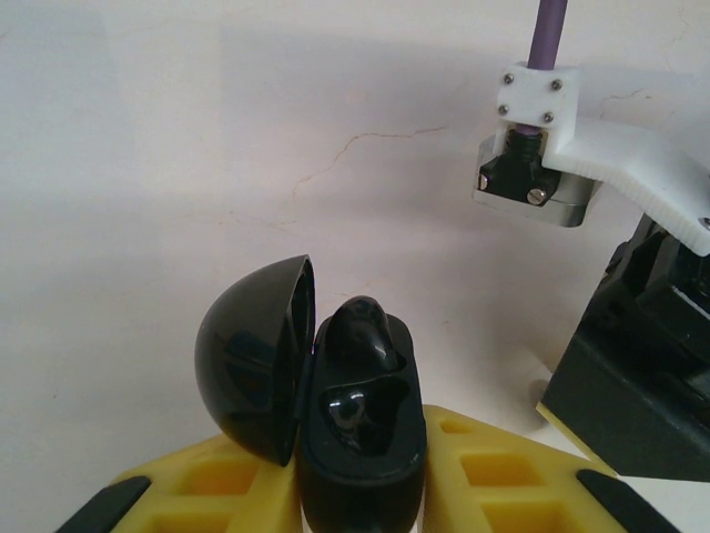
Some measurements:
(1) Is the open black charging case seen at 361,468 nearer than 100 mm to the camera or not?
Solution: yes
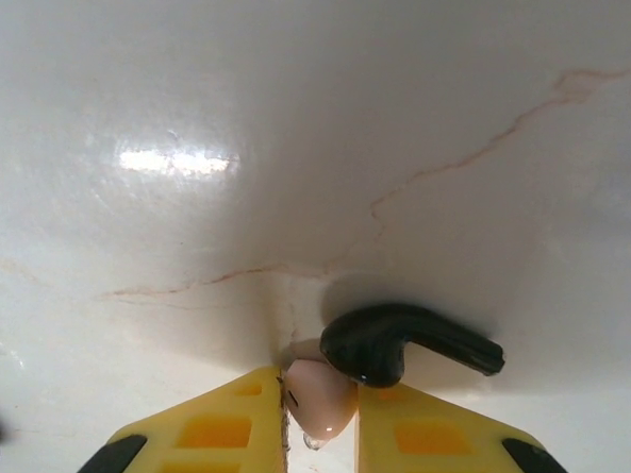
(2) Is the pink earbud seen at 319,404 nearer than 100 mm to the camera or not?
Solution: yes
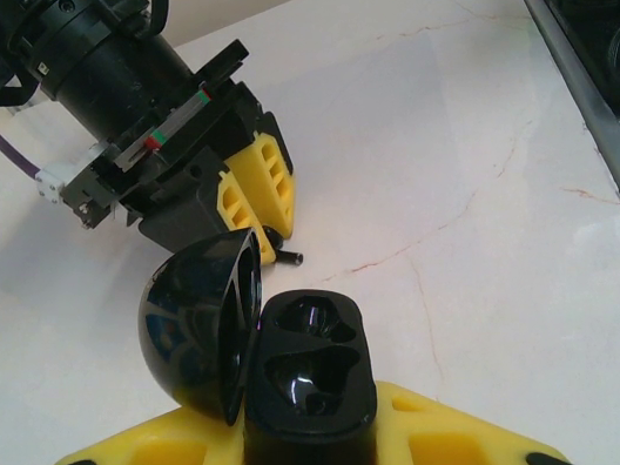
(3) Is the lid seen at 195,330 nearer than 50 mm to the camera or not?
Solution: no
